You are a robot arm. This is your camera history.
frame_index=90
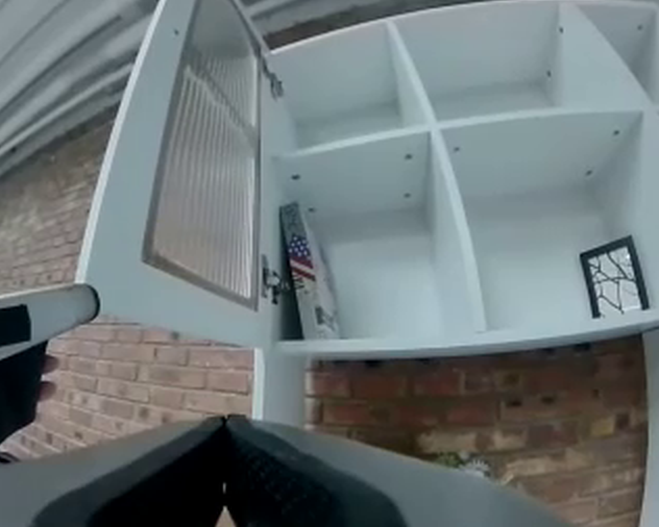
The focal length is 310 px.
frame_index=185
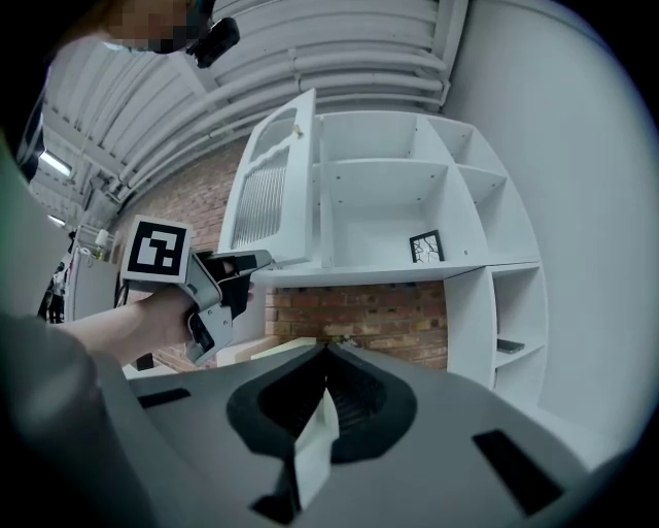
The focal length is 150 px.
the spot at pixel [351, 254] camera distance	58 centimetres.
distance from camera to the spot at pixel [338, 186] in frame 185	49 centimetres.
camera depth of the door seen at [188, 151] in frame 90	29 centimetres.
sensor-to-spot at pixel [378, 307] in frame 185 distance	58 centimetres.
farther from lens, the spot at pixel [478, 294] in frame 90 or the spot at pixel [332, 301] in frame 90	The spot at pixel [332, 301] in frame 90.
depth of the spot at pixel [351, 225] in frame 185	60 centimetres.
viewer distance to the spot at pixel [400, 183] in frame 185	47 centimetres.
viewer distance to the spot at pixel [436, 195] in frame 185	46 centimetres.
